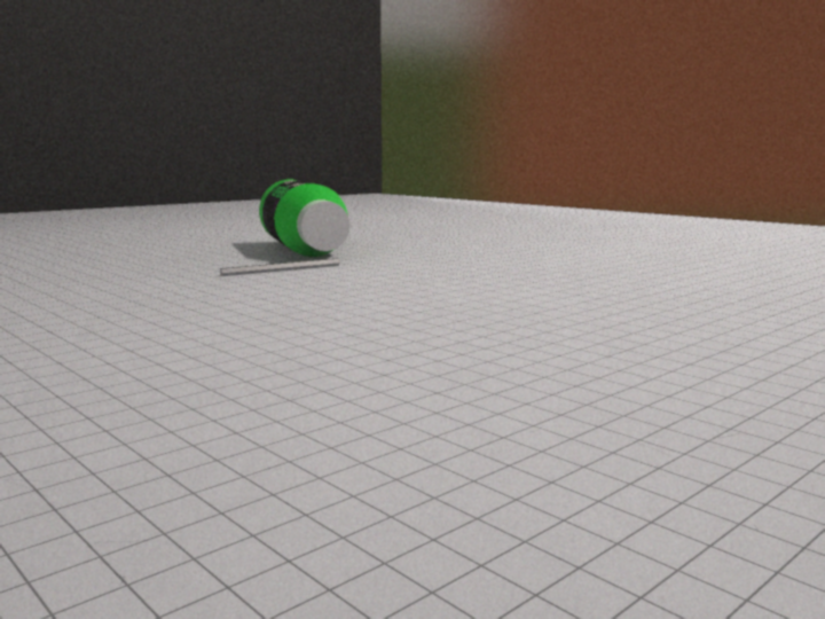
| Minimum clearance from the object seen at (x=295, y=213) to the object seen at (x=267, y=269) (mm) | 7 millimeters |
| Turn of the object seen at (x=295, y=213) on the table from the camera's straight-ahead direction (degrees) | 20 deg |
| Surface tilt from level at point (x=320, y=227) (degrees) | 90 deg |
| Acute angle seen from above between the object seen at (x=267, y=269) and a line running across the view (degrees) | 32 deg |
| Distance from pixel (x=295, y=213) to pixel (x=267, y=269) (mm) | 52 millimeters |
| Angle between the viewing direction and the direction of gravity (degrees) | 78 deg |
